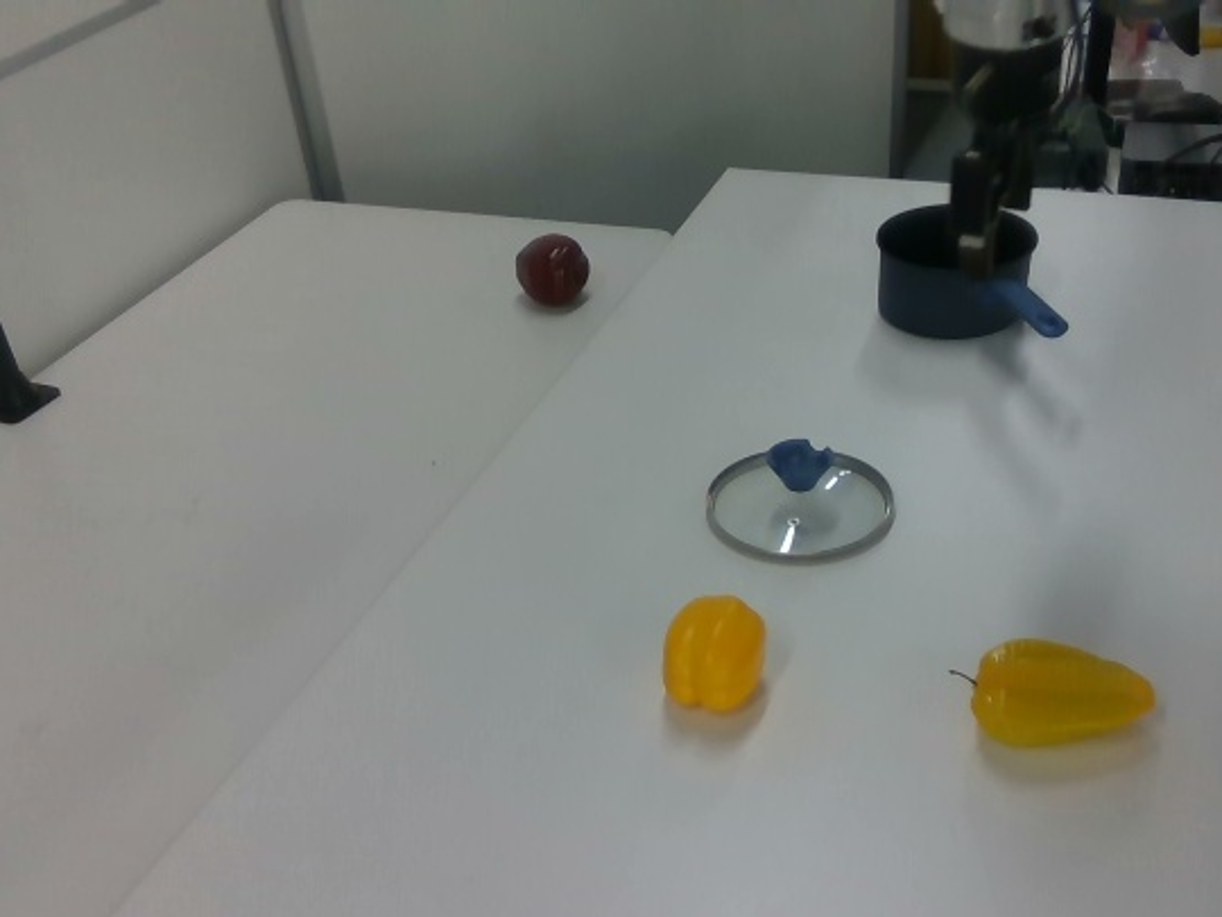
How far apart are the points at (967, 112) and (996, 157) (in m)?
0.037
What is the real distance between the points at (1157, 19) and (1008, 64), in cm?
13.3
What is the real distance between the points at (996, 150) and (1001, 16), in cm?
9.7
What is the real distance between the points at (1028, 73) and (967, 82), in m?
0.041
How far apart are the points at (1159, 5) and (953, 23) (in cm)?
16.7
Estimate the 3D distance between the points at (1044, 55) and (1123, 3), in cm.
13.6
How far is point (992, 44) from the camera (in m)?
0.908
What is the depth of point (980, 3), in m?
0.894
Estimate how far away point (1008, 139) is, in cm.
97.4
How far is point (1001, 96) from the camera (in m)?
0.937
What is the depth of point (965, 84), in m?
0.948
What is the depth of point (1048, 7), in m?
0.890
